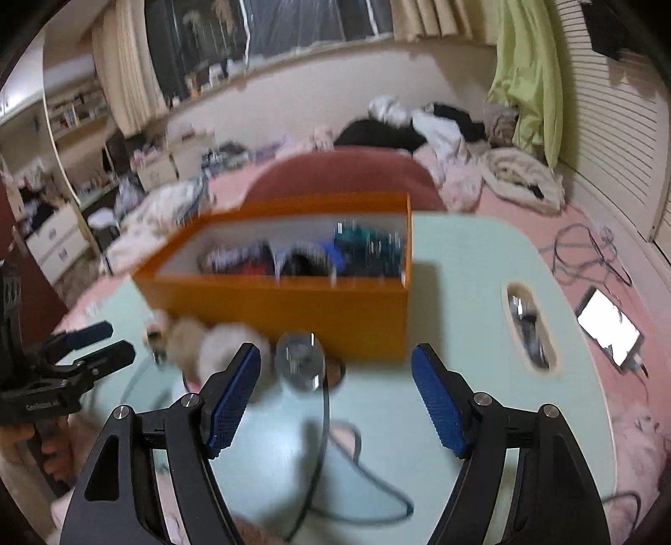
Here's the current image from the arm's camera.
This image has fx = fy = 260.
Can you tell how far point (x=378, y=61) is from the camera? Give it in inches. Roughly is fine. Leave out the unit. 37
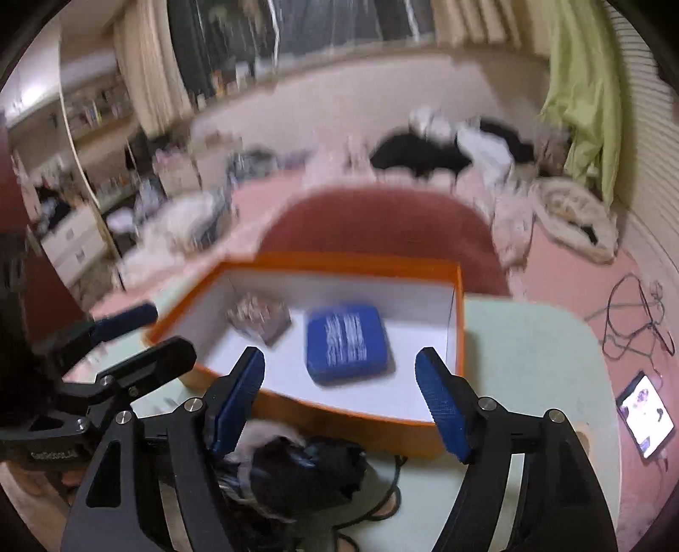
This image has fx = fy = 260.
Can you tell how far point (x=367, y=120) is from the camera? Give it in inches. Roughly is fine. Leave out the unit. 44
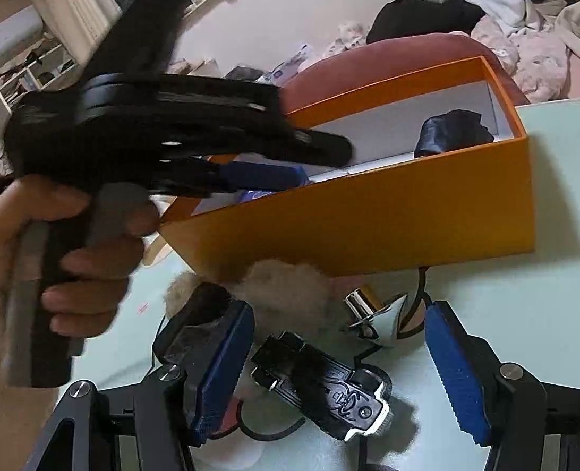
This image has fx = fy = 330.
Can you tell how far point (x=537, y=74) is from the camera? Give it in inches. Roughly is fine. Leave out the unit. 16
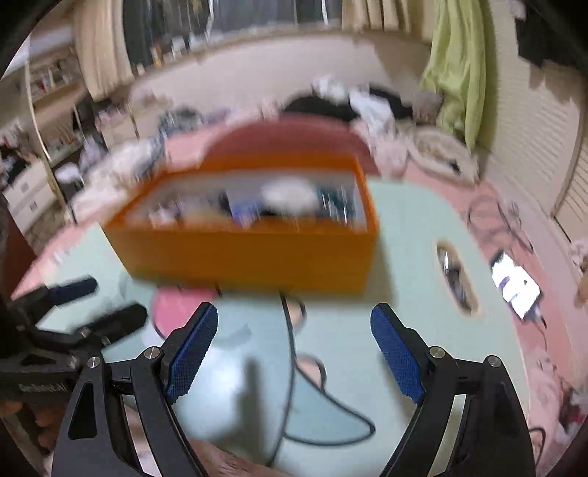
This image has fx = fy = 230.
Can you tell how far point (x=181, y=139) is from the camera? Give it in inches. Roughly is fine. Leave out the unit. 46
